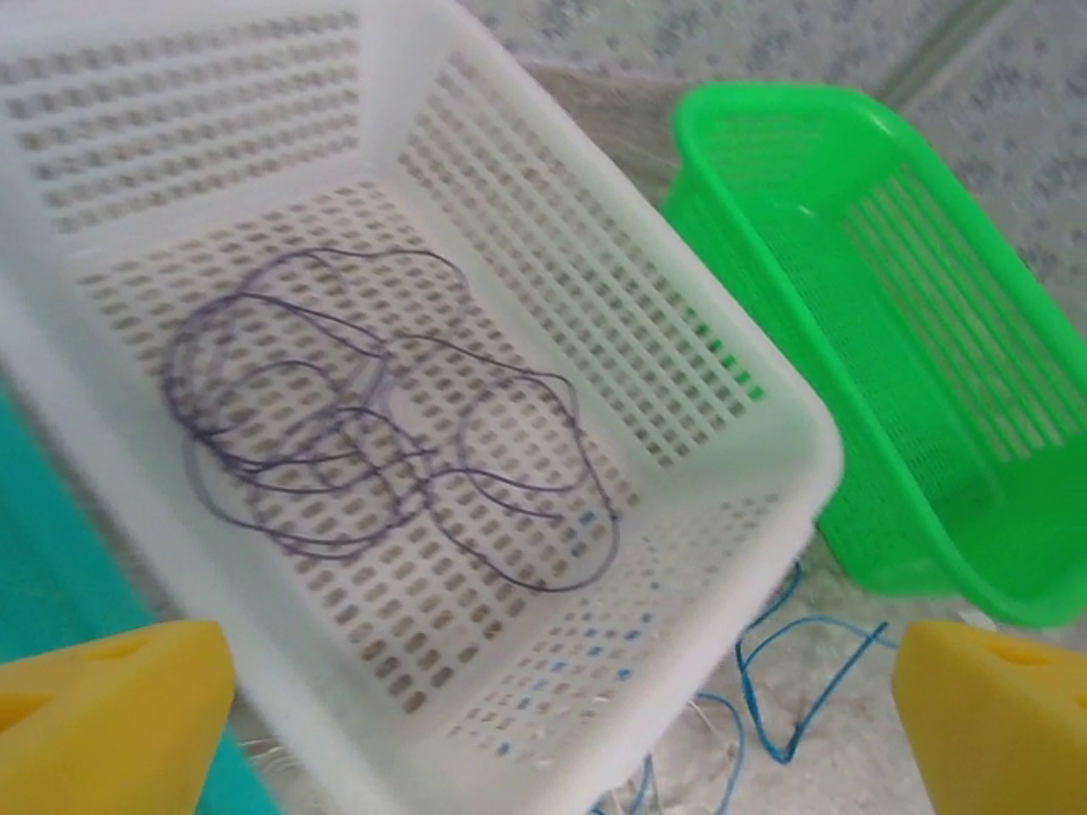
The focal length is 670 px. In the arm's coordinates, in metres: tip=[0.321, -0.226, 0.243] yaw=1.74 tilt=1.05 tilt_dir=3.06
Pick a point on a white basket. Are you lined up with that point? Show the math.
White basket: pixel (187, 143)
Where the gripper would land if lowered straight down: (345, 761)
Error right in the image ≈ -0.123 m
Error up in the image ≈ 0.257 m
Image right, in the arm's axes = (cos(yaw), sin(yaw)) = (cos(1.74), sin(1.74)) = (-0.168, 0.986)
Image up, in the arm's axes = (-sin(yaw), cos(yaw)) = (-0.986, -0.168)
Move = error right * image right + error up * image up = -0.123 * (-0.168, 0.986) + 0.257 * (-0.986, -0.168) = (-0.233, -0.164) m
Goal = tip + move = (0.321, -0.226) + (-0.233, -0.164) = (0.088, -0.390) m
Distance to move = sqrt((-0.233)^2 + (-0.164)^2) = 0.285 m
Lined up (within 0.02 m)? 0.285 >= 0.02, so no
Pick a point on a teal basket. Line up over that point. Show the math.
Teal basket: pixel (65, 595)
Where the gripper would land if lowered straight down: (345, 761)
Error right in the image ≈ -0.090 m
Error up in the image ≈ 0.031 m
Image right, in the arm's axes = (cos(yaw), sin(yaw)) = (cos(1.74), sin(1.74)) = (-0.168, 0.986)
Image up, in the arm's axes = (-sin(yaw), cos(yaw)) = (-0.986, -0.168)
Move = error right * image right + error up * image up = -0.090 * (-0.168, 0.986) + 0.031 * (-0.986, -0.168) = (-0.015, -0.094) m
Goal = tip + move = (0.321, -0.226) + (-0.015, -0.094) = (0.306, -0.320) m
Distance to move = sqrt((-0.015)^2 + (-0.094)^2) = 0.095 m
Lined up already (within 0.02 m)? 0.095 >= 0.02, so no
